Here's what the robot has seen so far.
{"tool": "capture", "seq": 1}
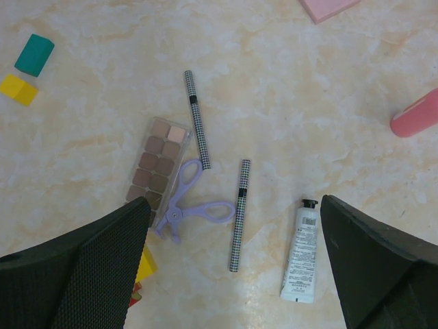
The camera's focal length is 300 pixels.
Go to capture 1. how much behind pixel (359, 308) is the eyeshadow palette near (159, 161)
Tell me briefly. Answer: by 25.9 cm
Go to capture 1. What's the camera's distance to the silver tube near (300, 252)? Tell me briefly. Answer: About 32.2 cm.
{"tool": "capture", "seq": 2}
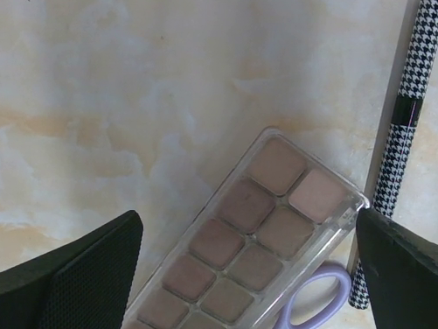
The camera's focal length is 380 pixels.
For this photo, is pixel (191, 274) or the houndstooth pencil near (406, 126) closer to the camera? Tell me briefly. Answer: That's the houndstooth pencil near (406, 126).
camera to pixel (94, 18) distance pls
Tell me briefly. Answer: 14.0 cm from the camera.
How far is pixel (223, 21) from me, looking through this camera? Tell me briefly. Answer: Around 13.8 cm.
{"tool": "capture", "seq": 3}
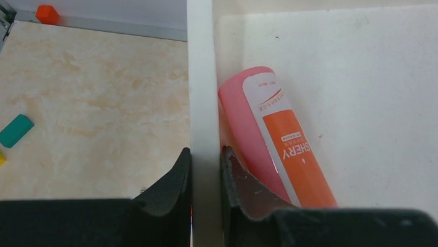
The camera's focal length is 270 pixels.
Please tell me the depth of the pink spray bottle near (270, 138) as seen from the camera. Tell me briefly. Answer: About 15.0 cm.
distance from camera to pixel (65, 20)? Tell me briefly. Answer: Somewhere near 48.4 cm.
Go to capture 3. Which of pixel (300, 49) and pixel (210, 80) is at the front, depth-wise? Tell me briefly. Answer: Looks like pixel (210, 80).
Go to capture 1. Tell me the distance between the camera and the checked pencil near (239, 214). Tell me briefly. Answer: It's about 34.2 cm away.
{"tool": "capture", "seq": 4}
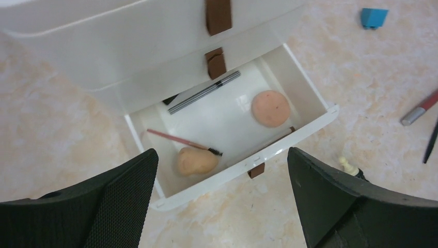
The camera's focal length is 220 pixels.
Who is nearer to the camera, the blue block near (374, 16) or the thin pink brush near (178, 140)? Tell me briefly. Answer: The thin pink brush sits closer.
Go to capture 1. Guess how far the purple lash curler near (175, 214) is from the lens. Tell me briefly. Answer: Close to 33.4 cm.
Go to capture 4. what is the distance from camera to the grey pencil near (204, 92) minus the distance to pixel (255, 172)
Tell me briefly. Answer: Close to 5.5 cm.
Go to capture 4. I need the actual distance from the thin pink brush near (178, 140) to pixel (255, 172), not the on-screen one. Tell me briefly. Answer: Approximately 12.3 cm.
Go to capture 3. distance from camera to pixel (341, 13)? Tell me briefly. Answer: I'd say 19.3 cm.
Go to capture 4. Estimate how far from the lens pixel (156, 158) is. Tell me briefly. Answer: Around 14.3 cm.
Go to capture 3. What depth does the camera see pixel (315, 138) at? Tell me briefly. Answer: 17.3 cm or so.
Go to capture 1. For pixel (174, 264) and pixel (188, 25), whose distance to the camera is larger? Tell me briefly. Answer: Pixel (188, 25) is further away.
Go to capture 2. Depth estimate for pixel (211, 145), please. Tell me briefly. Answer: Roughly 15.2 cm from the viewpoint.
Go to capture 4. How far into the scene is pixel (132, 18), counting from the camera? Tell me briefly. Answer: That's 14.6 cm.
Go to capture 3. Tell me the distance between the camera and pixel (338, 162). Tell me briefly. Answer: Approximately 16.8 cm.
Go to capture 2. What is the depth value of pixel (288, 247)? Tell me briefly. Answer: Around 16.0 cm.
